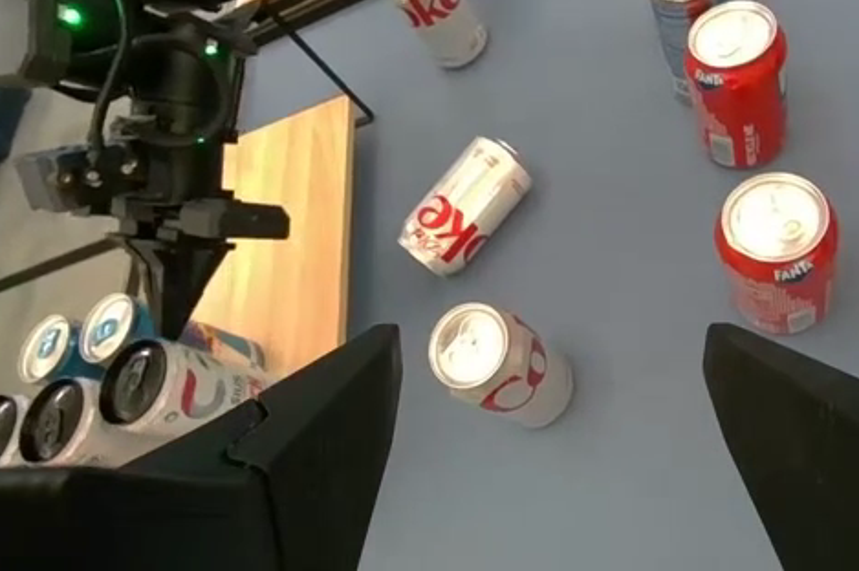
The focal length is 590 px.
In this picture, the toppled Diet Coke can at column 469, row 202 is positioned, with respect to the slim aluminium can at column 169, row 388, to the right.
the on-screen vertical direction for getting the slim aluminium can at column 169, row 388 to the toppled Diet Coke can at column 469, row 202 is up
